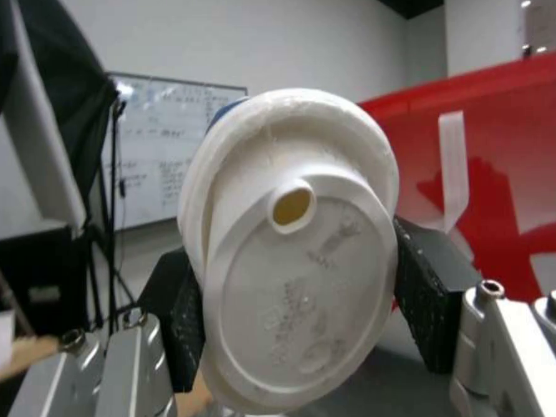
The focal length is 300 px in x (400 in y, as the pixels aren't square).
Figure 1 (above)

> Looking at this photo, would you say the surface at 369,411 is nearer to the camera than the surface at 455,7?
yes
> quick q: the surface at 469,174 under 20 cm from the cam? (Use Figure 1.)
no
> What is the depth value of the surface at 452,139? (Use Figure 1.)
33.9 cm
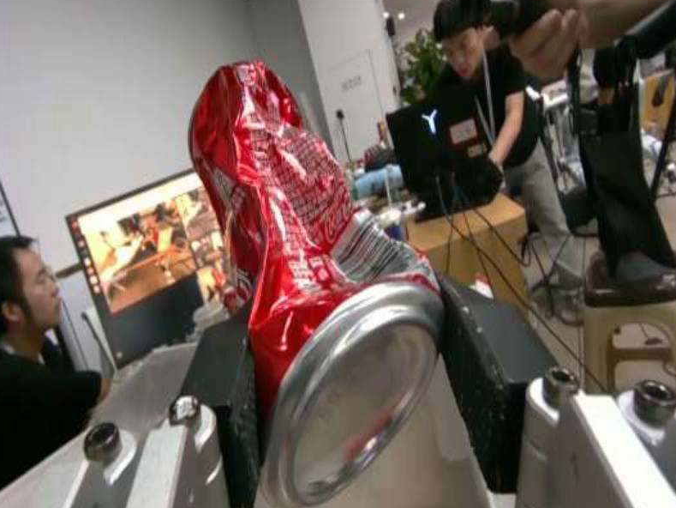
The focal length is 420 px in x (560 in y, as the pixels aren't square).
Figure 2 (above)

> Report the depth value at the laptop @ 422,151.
178.1 cm
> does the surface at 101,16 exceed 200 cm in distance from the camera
yes
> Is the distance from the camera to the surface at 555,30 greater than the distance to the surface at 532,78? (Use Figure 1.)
yes
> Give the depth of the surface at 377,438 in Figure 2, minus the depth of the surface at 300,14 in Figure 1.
-372.0 cm
